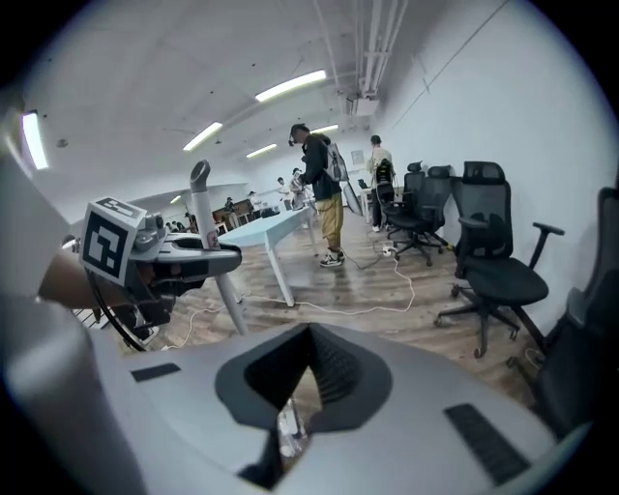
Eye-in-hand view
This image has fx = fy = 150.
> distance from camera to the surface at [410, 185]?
2.04 meters.
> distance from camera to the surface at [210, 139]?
3.22 meters.
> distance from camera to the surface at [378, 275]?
1.49 meters.
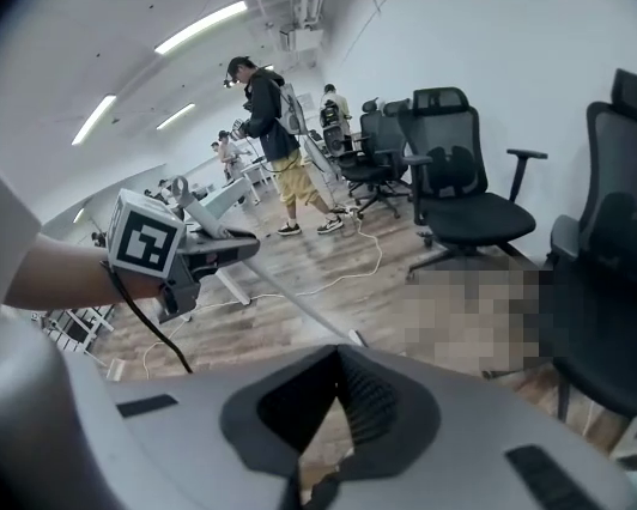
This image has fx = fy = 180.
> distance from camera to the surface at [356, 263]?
1.34 meters.
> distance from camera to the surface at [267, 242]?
2.14 meters.
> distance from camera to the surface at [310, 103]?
4.46 meters.
